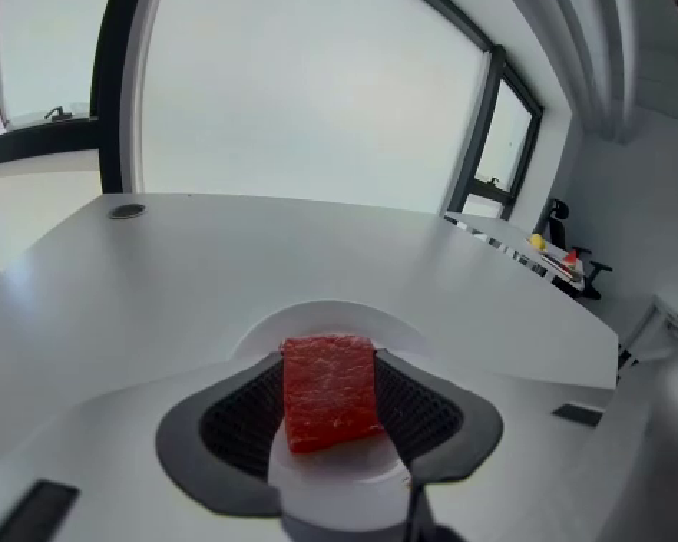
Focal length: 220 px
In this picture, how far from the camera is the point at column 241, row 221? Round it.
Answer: 32 centimetres.
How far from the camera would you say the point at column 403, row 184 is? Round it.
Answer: 105 centimetres.
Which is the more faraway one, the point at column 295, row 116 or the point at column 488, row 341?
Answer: The point at column 295, row 116.
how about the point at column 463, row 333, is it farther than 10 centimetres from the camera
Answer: Yes.
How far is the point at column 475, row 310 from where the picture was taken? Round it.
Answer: 26 centimetres.
